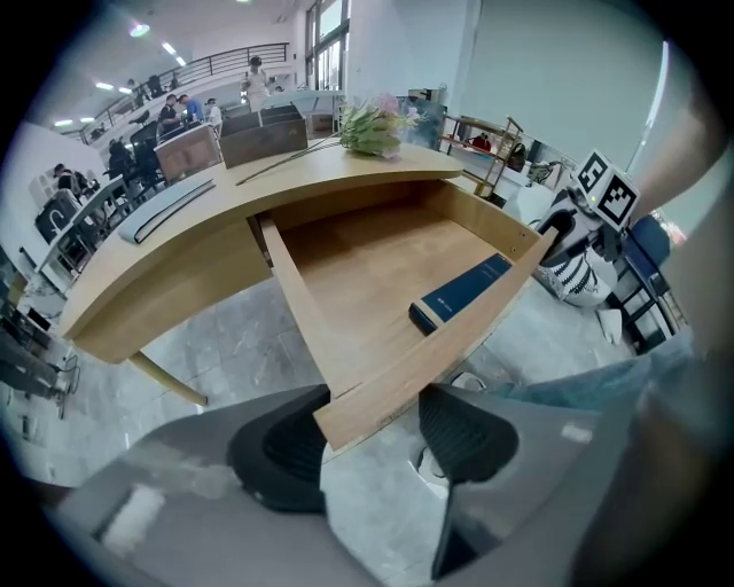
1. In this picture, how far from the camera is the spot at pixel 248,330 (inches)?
I'd say 20.3 inches.
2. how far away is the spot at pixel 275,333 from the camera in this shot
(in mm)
Its depth is about 521 millimeters.
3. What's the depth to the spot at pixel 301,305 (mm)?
The depth is 94 millimeters.
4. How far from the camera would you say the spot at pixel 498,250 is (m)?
The camera is 0.268 meters from the spot at pixel 498,250.
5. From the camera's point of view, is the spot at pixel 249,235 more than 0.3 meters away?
no
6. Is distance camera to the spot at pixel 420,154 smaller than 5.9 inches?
no
